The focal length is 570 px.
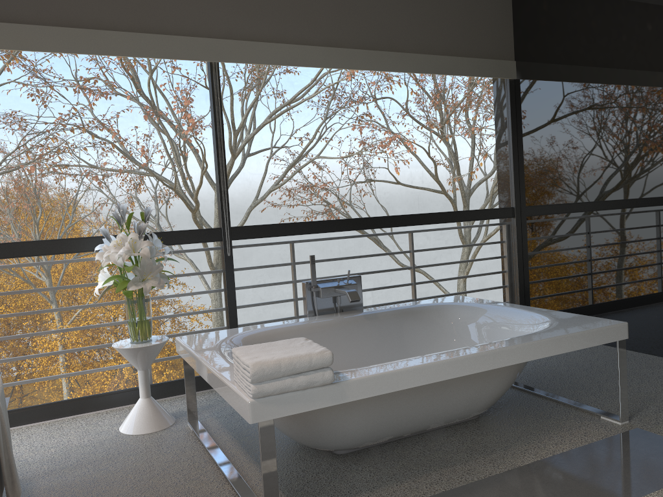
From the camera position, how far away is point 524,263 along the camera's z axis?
503 cm

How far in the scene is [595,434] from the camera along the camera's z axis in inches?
108

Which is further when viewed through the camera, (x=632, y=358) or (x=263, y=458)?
(x=632, y=358)

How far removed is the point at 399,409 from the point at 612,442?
3.27 ft

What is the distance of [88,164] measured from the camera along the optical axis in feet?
54.4

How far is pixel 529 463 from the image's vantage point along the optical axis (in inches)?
97.9

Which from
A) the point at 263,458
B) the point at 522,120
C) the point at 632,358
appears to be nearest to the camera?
the point at 263,458

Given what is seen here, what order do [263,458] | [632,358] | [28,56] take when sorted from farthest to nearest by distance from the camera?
1. [28,56]
2. [632,358]
3. [263,458]

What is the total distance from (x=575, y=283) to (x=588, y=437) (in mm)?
2064

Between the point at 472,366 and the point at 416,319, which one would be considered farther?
the point at 416,319

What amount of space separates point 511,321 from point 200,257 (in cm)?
302

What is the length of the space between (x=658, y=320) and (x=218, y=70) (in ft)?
11.3

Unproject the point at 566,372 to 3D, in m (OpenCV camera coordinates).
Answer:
(1.53, 0.84, 3.74)

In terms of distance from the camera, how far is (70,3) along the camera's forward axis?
3424 millimetres

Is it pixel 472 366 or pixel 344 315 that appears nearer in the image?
pixel 472 366

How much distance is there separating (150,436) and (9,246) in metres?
1.38

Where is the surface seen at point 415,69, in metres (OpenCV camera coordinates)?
(0.65, -1.35, 4.48)

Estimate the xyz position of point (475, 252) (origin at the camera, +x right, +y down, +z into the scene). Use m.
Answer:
(4.94, 0.34, 19.67)

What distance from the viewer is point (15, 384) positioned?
6639 millimetres

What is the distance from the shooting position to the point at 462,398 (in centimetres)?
276

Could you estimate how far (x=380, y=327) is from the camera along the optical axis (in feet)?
11.6

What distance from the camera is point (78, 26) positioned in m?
3.45

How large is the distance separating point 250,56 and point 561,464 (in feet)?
10.0
